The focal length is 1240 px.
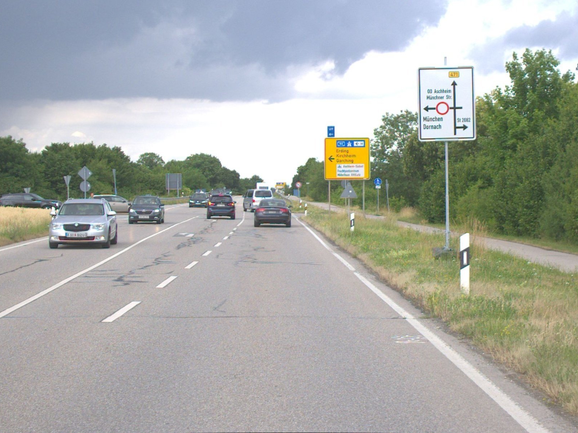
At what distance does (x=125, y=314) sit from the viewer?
51.2ft

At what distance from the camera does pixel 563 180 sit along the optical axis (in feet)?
145

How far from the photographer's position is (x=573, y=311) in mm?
14875

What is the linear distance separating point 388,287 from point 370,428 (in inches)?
533

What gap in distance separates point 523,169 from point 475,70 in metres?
24.7

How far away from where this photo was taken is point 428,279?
21.1 m

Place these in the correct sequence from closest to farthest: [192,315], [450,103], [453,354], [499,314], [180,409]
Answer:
[180,409], [453,354], [499,314], [192,315], [450,103]

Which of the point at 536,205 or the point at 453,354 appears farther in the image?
the point at 536,205

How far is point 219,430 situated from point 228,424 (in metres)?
0.20

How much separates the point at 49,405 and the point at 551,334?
5.35 metres

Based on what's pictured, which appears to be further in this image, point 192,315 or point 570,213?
point 570,213

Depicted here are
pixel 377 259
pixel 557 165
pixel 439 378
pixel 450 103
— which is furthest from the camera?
pixel 557 165

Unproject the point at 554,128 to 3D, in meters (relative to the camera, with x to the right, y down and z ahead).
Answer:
(10.48, -3.44, 48.87)

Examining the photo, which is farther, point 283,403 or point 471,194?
point 471,194

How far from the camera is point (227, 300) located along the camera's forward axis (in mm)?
18118

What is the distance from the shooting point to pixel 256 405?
9078 mm

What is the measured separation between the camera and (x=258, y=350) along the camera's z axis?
12.3m

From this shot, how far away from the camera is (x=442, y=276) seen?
69.2 ft

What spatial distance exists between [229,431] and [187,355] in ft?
12.4

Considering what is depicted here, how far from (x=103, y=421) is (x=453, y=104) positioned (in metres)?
19.5

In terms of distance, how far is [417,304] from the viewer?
17.9 meters

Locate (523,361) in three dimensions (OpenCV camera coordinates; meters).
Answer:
(2.11, 1.29, 11.12)

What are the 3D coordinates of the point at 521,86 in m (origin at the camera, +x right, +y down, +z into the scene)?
(10.92, -6.10, 58.16)
